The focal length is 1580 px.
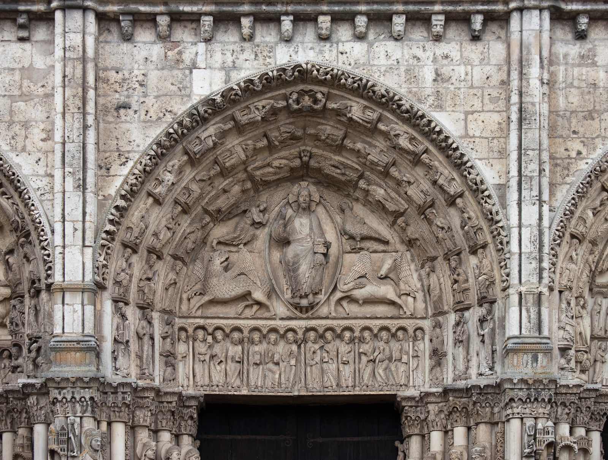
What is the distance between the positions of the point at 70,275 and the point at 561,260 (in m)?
5.22

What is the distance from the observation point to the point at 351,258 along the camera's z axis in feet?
59.6

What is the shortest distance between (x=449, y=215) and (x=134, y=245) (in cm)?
345

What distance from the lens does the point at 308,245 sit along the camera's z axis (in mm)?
17953

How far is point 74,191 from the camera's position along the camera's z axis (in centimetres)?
1667

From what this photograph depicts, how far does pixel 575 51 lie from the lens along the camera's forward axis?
17.2 meters

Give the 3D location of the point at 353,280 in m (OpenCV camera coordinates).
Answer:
(0.57, 0.58, 18.06)

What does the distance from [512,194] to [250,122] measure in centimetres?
298

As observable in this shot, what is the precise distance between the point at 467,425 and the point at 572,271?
2.02m

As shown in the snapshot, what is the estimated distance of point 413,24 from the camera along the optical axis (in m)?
17.3

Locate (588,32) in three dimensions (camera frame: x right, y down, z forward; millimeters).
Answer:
(3097, -2148, 17250)

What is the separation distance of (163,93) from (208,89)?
48 centimetres

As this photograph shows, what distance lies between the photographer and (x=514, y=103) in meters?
16.9

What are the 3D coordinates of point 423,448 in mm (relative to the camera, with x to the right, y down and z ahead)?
(1338, 2450, 17734)

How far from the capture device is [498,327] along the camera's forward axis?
55.5ft

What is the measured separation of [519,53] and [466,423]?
159 inches

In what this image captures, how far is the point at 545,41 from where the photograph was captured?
17.0 m

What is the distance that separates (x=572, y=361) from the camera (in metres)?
17.0
